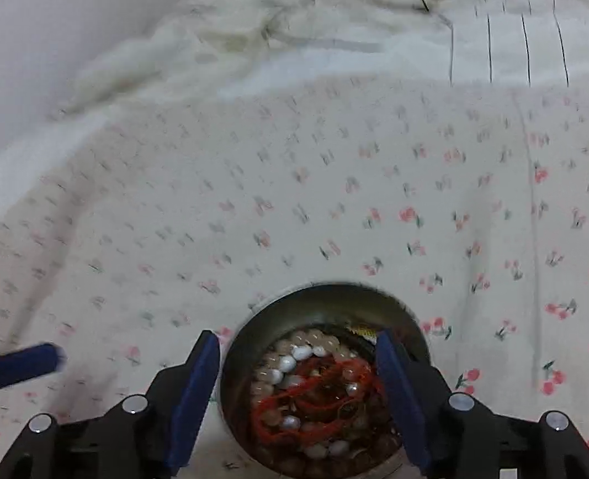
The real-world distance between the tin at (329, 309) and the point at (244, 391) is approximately 59 millimeters.
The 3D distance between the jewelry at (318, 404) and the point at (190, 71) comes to 671 millimeters.
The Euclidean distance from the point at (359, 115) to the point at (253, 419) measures 310 millimeters.
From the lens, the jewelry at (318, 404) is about 138 millimeters away.
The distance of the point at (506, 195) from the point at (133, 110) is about 594 millimeters.
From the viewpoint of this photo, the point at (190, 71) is 614 millimeters away.
